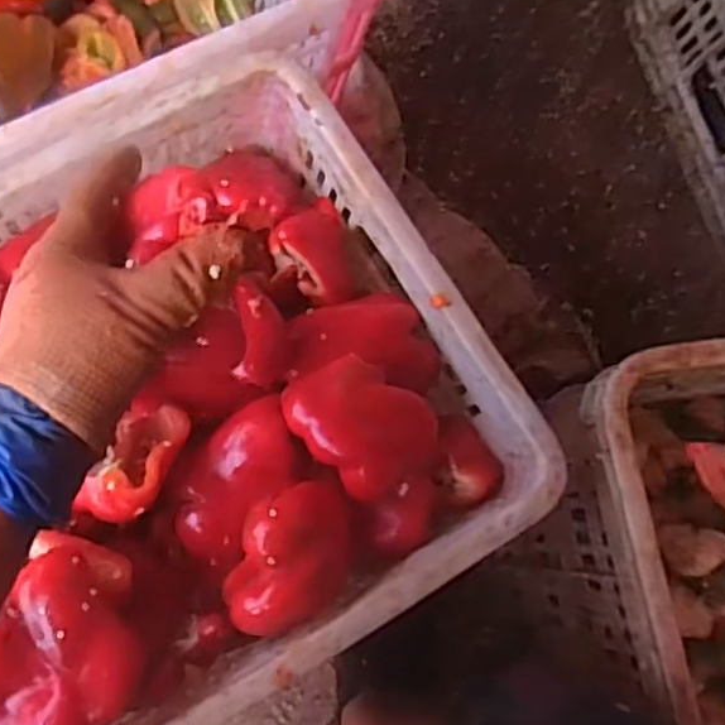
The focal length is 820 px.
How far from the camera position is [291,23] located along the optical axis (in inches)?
22.43

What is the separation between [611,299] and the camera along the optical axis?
886 millimetres

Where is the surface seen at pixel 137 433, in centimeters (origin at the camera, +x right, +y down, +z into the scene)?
(-15.2, 4.7, 51.7)

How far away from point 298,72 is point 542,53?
46.6cm

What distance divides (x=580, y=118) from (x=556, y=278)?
18.9 centimetres

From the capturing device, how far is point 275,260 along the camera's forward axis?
0.604 meters

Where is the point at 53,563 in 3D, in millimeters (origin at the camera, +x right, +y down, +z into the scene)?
(-180, 116, 442)

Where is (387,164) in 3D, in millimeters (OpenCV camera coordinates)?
(13, -197, 834)

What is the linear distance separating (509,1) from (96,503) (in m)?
0.728

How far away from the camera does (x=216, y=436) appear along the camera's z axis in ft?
1.739

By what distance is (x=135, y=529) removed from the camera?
0.537 metres

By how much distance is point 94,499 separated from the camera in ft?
1.559

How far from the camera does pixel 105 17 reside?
2.519ft

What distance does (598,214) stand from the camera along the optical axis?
0.908 meters

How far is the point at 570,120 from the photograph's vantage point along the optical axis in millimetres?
927

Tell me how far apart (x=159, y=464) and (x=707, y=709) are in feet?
1.700

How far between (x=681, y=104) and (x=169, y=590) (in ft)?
2.390
